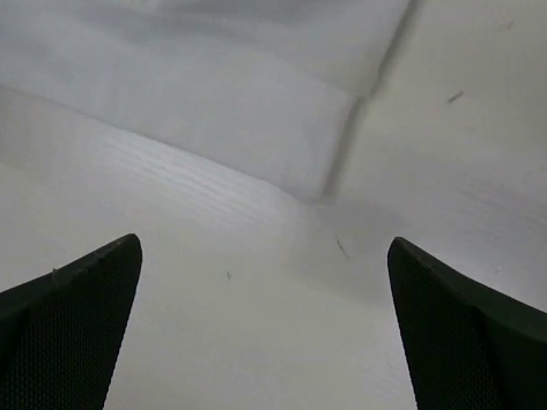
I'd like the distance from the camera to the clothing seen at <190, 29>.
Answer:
22.8 centimeters from the camera.
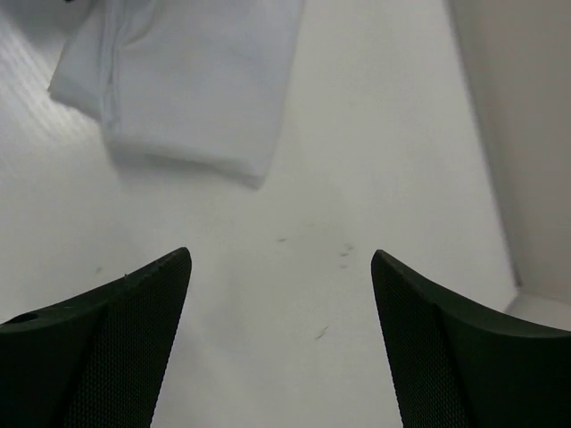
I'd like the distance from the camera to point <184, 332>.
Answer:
29.7 centimeters from the camera.
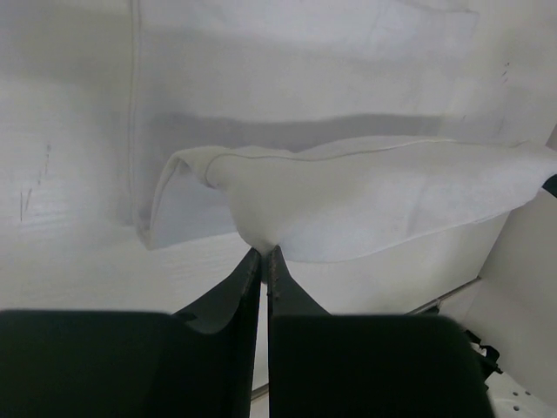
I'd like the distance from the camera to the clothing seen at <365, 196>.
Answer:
18.2 centimeters from the camera.
